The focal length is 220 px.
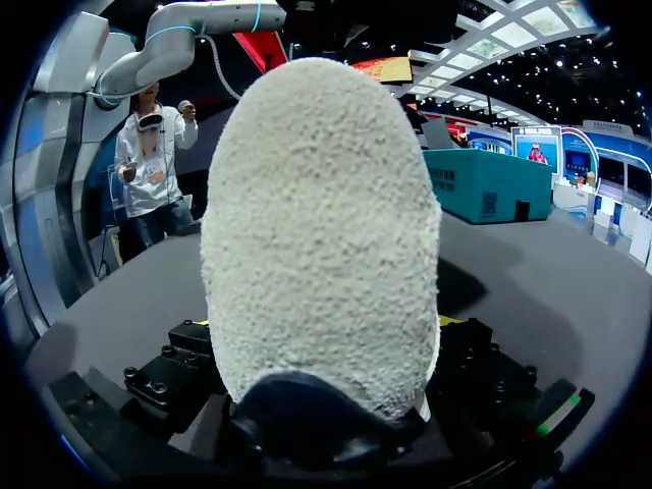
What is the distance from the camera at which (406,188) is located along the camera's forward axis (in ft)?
0.17

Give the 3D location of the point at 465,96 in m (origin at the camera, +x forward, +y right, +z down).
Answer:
(5.123, 4.502, -4.647)

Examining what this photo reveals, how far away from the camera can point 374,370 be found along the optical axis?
0.04 meters

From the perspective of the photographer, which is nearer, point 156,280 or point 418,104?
point 156,280

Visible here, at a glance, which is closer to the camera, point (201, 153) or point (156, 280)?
point (156, 280)

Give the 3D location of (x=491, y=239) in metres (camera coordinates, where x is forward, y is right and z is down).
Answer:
(0.267, 0.247, 0.008)

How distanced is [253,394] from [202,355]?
0.04 m

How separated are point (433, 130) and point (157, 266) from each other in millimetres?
968

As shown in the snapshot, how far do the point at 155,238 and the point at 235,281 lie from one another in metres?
1.32

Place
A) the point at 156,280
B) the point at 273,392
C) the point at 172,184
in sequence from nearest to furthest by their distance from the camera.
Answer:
1. the point at 273,392
2. the point at 156,280
3. the point at 172,184

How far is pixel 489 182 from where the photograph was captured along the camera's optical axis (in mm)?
312

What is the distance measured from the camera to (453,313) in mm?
139

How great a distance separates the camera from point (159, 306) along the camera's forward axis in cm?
15.2

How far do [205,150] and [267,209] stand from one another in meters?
2.96

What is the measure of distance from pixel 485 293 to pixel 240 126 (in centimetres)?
20.9

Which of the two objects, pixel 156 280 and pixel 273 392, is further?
pixel 156 280

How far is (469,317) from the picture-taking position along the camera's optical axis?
0.13m

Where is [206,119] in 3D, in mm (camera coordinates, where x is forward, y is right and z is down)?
(2209, -1640, -1510)

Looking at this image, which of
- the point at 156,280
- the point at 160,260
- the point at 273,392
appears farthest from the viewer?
the point at 160,260

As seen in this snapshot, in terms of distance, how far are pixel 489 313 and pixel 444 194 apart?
0.37 meters

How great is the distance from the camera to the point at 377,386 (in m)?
0.04

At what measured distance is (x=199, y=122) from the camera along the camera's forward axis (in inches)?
87.12

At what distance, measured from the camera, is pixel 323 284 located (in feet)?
0.15
